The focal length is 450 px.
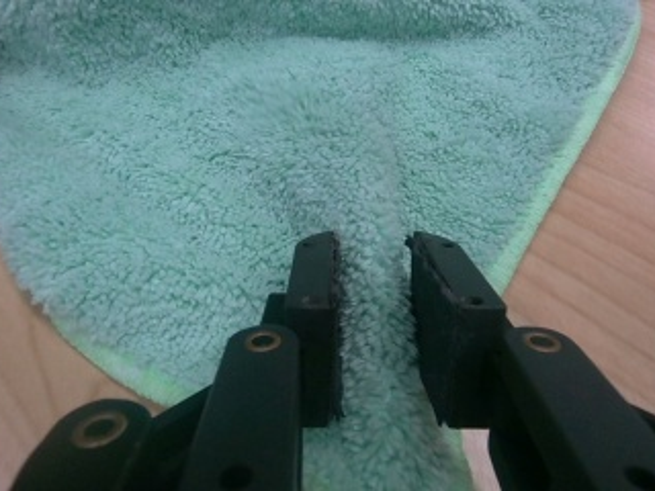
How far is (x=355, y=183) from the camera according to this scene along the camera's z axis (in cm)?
11.1

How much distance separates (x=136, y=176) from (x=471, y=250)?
89mm

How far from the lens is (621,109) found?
14.5 centimetres

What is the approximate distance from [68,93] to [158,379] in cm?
10.9

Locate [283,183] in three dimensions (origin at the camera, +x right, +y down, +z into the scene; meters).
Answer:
(-0.011, -0.016, 0.115)

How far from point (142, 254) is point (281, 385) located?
0.058m

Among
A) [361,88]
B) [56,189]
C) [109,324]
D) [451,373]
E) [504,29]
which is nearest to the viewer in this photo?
[451,373]

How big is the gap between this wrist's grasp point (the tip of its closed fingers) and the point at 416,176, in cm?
3.1

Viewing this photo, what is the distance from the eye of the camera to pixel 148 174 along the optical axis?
12.1 cm

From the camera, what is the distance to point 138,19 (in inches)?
5.92

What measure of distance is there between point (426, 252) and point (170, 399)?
58mm

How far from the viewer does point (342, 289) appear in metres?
0.096

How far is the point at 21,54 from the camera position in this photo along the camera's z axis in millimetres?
147

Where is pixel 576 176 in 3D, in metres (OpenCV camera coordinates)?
(0.072, -0.020, 0.127)

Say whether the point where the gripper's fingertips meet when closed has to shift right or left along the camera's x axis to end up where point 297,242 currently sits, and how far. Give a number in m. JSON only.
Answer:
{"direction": "left", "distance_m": 0.018}

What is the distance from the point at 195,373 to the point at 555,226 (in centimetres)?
10.1

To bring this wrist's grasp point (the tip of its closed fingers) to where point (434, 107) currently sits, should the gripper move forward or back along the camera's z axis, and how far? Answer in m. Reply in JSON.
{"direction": "forward", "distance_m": 0.025}

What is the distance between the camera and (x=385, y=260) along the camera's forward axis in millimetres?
98

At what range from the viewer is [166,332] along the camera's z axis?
9.3 centimetres

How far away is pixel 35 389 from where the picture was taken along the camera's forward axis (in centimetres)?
10.5

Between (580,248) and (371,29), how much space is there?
0.104m

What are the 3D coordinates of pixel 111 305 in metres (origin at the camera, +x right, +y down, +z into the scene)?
(-0.046, 0.013, 0.096)

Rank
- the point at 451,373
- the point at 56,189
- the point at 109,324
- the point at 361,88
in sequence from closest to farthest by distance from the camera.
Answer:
the point at 451,373 < the point at 109,324 < the point at 56,189 < the point at 361,88

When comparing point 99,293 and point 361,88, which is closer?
point 99,293

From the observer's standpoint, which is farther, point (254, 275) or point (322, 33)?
point (322, 33)

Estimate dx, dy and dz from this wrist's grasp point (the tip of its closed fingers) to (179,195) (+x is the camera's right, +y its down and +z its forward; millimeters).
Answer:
(-49, -21, 3)
